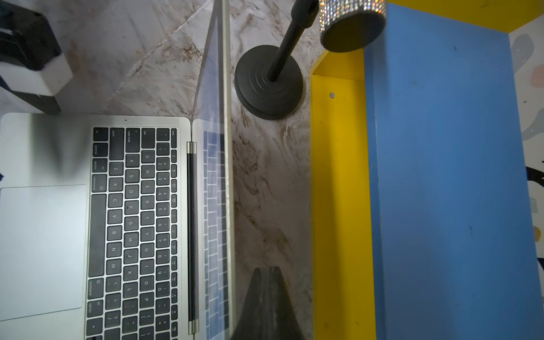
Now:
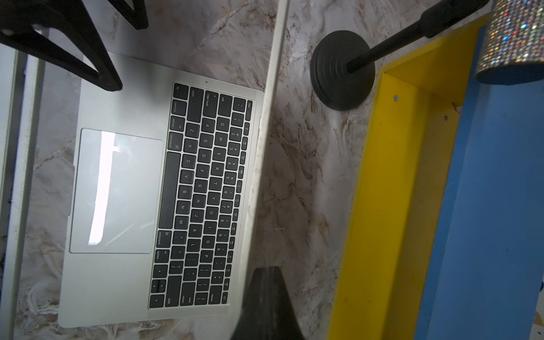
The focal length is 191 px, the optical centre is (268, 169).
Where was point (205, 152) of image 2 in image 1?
[132, 187]
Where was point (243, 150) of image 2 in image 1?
[173, 178]
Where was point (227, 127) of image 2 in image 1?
[153, 158]
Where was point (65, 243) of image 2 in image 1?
out of view
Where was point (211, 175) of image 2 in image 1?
[141, 210]
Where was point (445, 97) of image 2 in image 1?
hidden
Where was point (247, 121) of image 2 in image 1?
[174, 148]
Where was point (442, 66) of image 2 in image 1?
[359, 53]
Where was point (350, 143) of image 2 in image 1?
[293, 149]
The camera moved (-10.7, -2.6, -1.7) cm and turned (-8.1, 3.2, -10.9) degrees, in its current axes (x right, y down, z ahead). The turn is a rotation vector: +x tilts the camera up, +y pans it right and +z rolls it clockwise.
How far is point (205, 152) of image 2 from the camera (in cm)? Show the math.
Same point in image 1: (132, 187)
Lens distortion: small
Without the rotation = (132, 187) rotated by (8.1, -3.2, 10.9) degrees = (116, 132)
Parallax in x = 116 − 205 = -89 px
Pixels from centre = 116 − 268 = -152 px
Depth = (focal length × move right − pixels from centre × move ahead) / parallax = (191 × (-10.7) − (-152) × (-1.7)) / (-89) = (-2043.7 − 258.4) / (-89) = -2302.1 / (-89) = 25.9 cm
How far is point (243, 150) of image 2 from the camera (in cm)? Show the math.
Same point in image 1: (173, 178)
Lens distortion: small
Without the rotation = (173, 178) rotated by (8.1, -3.2, 10.9) degrees = (161, 131)
Parallax in x = 161 − 243 = -82 px
Pixels from centre = 161 − 268 = -107 px
Depth = (focal length × move right − pixels from centre × move ahead) / parallax = (191 × (-10.7) − (-107) × (-1.7)) / (-82) = (-2043.7 − 181.9) / (-82) = -2225.6 / (-82) = 27.1 cm
